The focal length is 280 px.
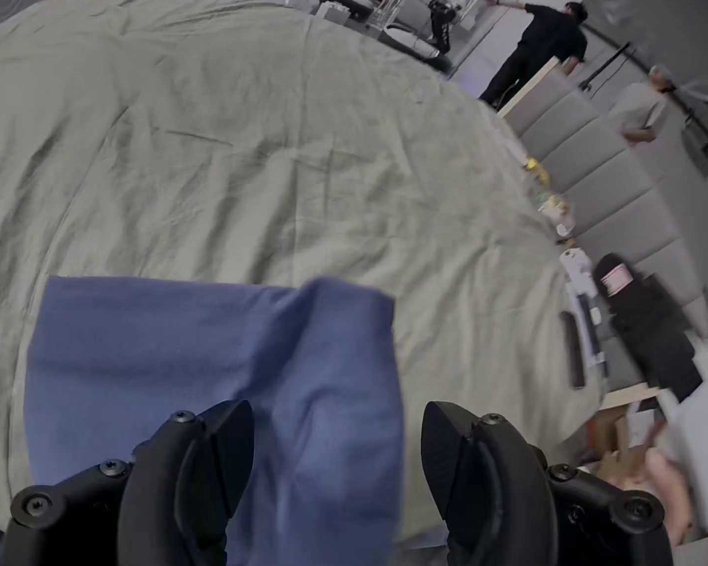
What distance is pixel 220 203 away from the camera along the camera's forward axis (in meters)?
0.214

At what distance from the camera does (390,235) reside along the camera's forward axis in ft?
0.990

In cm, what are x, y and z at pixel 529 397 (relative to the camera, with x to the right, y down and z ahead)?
(24.8, 16.0, 32.8)

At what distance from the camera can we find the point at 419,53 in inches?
73.67

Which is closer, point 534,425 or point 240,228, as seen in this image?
point 240,228

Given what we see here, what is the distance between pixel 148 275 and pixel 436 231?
32.0 centimetres

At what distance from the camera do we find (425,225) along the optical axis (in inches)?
13.52

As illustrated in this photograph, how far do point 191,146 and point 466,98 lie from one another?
0.965 m

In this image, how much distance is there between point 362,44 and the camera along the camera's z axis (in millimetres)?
598

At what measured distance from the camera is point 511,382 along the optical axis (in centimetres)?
31.6

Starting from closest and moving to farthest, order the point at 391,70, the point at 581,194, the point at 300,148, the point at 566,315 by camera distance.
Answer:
the point at 300,148, the point at 566,315, the point at 391,70, the point at 581,194

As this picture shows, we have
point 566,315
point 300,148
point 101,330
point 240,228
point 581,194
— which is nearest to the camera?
point 101,330

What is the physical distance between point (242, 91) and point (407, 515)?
0.493 meters

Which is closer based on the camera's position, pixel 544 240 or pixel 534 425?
pixel 534 425

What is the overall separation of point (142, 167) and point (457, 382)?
367mm

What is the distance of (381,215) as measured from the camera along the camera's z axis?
308mm

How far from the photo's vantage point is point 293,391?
0.178 metres

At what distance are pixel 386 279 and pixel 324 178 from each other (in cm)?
12.6

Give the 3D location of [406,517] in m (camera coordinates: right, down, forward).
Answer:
(0.048, 0.203, 0.186)

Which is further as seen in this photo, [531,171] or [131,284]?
[531,171]

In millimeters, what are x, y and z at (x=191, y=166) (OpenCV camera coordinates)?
(-145, -106, 213)

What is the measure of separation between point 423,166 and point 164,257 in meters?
0.376

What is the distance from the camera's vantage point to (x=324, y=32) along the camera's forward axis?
528 mm
